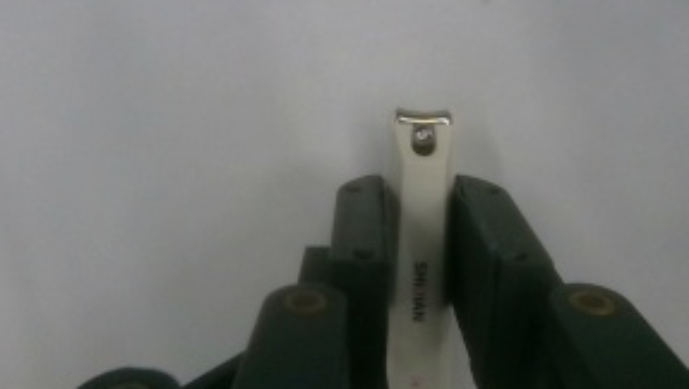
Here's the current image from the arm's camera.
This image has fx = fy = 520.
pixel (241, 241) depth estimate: 12.3 cm
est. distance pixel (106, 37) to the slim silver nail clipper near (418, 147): 8.4 cm
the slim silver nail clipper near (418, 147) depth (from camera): 8.6 cm
